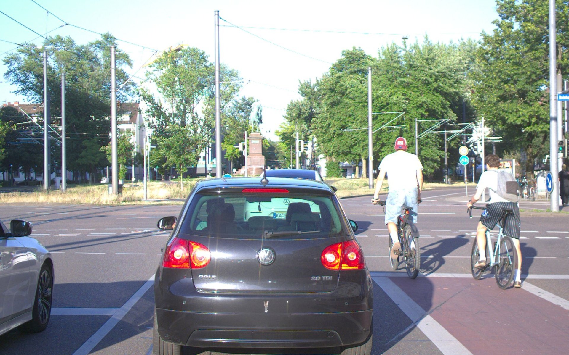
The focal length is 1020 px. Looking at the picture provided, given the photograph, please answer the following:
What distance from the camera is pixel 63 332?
936cm

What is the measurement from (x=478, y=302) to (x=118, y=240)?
1034 centimetres

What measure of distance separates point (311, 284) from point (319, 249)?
0.86ft

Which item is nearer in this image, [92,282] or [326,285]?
[326,285]

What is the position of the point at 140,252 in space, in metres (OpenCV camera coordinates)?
(-2.50, 1.38, 17.86)

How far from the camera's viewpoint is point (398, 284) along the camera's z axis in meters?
13.6

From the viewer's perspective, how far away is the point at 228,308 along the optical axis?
23.5ft

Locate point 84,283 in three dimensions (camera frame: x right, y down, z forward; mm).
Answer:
(-2550, 1406, 13085)

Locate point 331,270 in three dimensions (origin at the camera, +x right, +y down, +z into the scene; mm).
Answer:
(344, 676, 7132)

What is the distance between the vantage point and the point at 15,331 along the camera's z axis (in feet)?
27.2

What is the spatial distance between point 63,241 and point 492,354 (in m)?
13.1

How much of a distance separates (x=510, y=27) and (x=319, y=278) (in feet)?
221

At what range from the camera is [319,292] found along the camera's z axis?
7.32m

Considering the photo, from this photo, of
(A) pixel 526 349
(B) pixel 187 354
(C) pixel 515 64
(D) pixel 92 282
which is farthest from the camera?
(C) pixel 515 64

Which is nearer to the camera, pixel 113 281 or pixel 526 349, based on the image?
pixel 526 349

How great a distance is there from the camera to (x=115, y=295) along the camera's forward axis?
39.8 ft

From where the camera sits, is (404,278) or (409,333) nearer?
(409,333)

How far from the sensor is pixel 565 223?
89.8ft

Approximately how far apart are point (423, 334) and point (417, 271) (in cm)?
475

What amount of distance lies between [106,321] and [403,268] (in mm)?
6158

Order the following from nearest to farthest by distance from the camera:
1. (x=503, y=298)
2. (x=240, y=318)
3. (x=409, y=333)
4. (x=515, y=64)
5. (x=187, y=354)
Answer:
1. (x=240, y=318)
2. (x=187, y=354)
3. (x=409, y=333)
4. (x=503, y=298)
5. (x=515, y=64)

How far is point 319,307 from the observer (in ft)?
23.9

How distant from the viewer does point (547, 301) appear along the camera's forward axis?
12.2m
